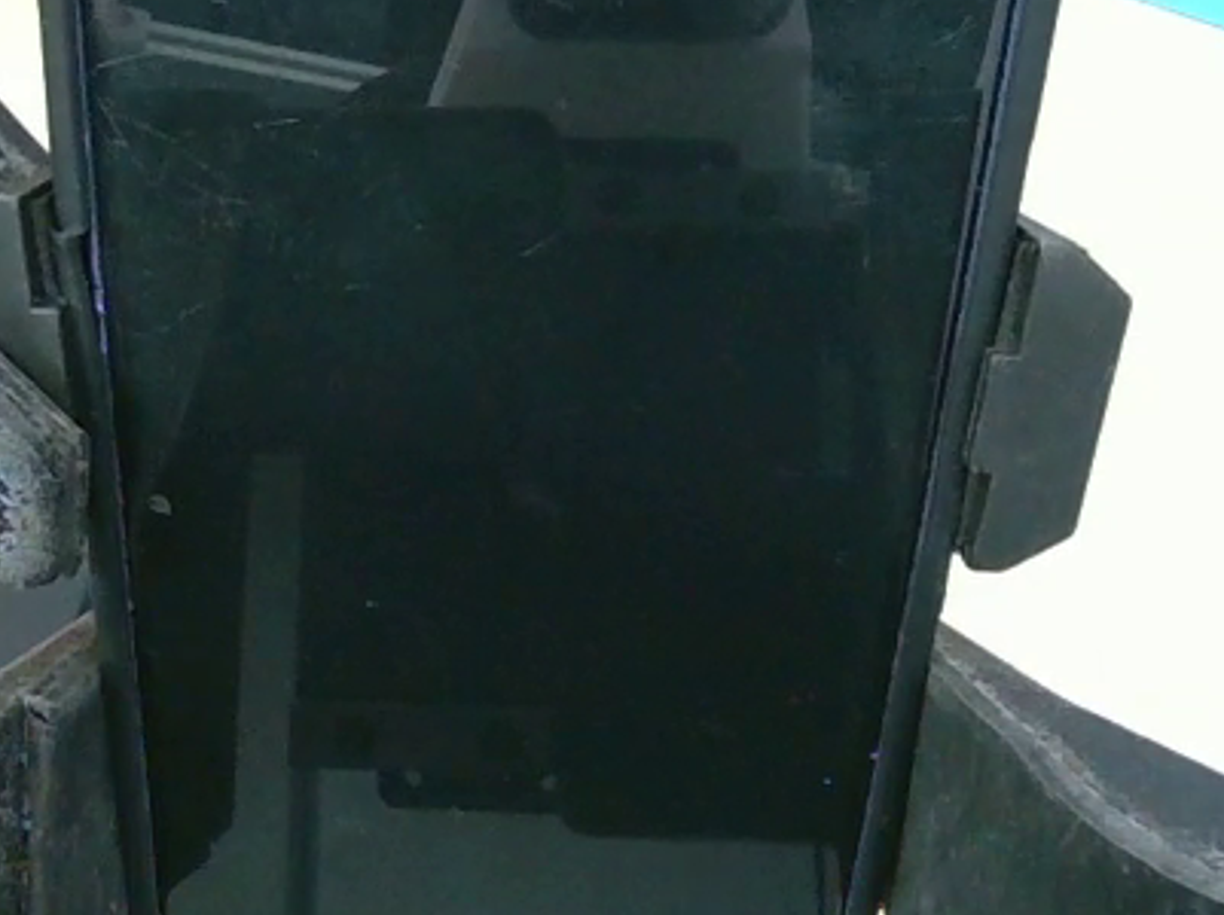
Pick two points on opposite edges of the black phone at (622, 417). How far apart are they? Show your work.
Actual size ≈ 7.2 cm
Edges: (83, 417), (969, 417)
Apparent size = 969 - 83 = 886 px
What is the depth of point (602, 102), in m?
0.098
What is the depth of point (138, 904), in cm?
12.9
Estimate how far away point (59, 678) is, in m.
0.115
